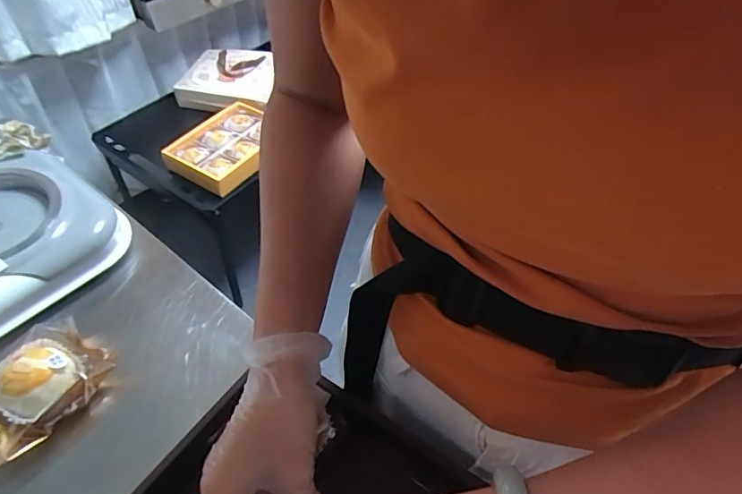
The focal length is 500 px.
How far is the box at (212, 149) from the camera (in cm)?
123.0
